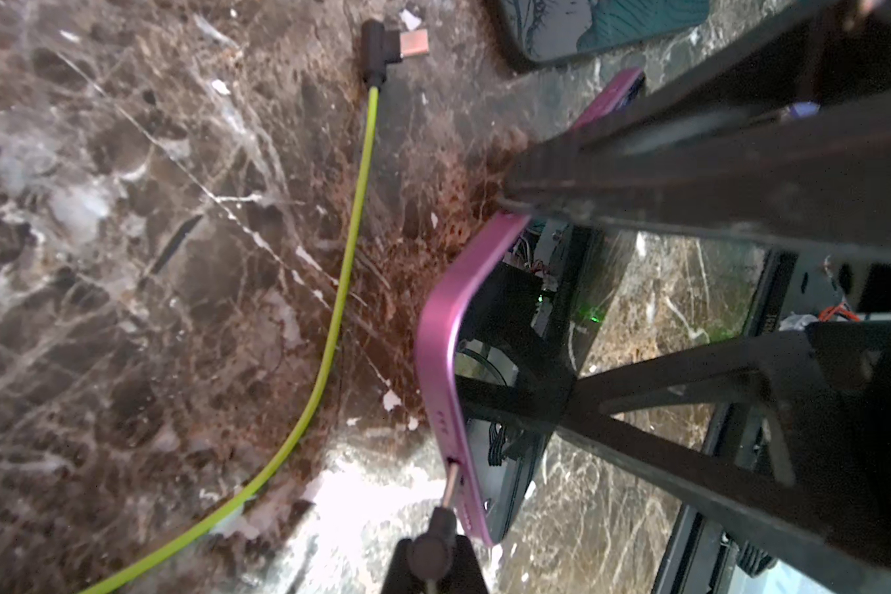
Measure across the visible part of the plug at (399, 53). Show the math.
Real span ≈ 1.9 cm
Edge pixels: (360, 53), (426, 53)
Span in pixels = 426 − 360 = 66 px
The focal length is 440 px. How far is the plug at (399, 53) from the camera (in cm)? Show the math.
Depth = focal length × real span / span in pixels = 440 × 1.9 / 66 = 12.7 cm
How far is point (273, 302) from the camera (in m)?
0.119
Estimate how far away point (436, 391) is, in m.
0.076
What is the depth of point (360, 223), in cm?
12.5
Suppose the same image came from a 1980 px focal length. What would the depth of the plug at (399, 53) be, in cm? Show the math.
Depth = focal length × real span / span in pixels = 1980 × 1.9 / 66 = 57.0 cm
